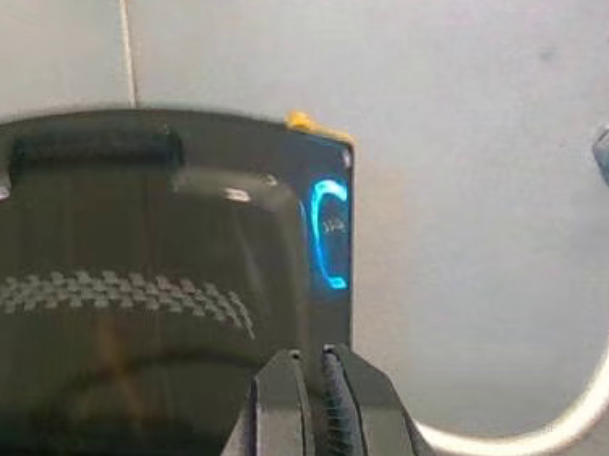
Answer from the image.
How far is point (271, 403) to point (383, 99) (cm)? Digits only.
63.0
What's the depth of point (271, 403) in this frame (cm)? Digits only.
8.8
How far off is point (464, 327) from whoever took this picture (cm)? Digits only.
66.3
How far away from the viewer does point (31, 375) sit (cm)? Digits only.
56.1
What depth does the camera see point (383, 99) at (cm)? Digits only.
69.3
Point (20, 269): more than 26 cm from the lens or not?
yes
